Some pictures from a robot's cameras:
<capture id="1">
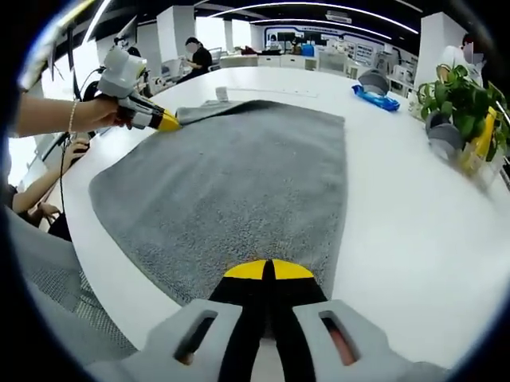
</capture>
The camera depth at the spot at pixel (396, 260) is 109 mm.
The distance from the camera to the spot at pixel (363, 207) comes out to 154 mm.
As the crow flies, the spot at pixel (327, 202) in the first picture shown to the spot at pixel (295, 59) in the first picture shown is 2725 mm.
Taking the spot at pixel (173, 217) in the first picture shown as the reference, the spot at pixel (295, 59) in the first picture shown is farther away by 1859 mm.
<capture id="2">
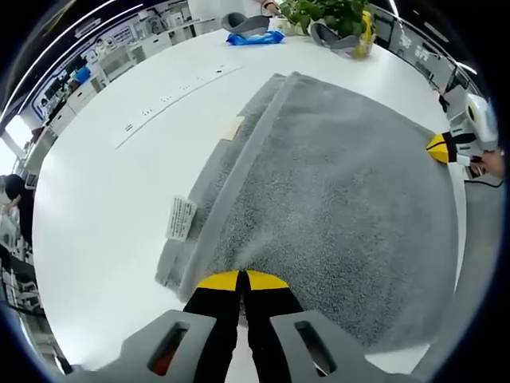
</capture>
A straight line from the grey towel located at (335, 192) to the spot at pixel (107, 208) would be 257 mm long.
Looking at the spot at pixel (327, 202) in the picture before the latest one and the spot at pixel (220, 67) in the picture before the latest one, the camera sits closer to the spot at pixel (327, 202) in the picture before the latest one.
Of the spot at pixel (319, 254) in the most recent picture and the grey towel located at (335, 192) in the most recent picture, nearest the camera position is the spot at pixel (319, 254) in the most recent picture.
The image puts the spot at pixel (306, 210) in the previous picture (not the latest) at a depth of 151 mm.
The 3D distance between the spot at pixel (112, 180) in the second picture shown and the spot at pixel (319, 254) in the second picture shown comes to 258 mm.
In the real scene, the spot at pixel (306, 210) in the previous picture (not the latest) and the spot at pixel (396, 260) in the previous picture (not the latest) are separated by 105 mm, point to point.
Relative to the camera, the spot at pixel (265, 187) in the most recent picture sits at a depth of 142 mm.
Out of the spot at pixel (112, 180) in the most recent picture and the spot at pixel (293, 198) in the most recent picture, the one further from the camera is the spot at pixel (112, 180) in the most recent picture.
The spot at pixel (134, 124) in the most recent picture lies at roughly 223 mm from the camera.
